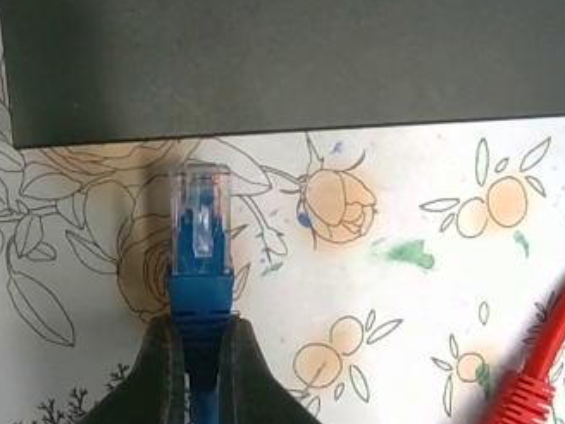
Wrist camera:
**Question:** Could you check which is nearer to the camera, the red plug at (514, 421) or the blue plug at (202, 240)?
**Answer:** blue plug

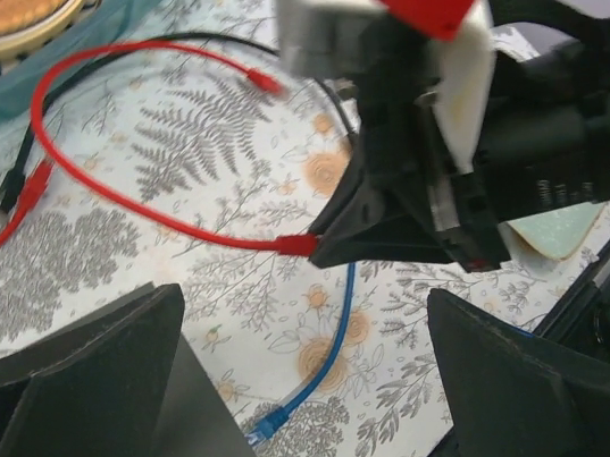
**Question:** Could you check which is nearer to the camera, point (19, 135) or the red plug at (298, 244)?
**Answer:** red plug at (298, 244)

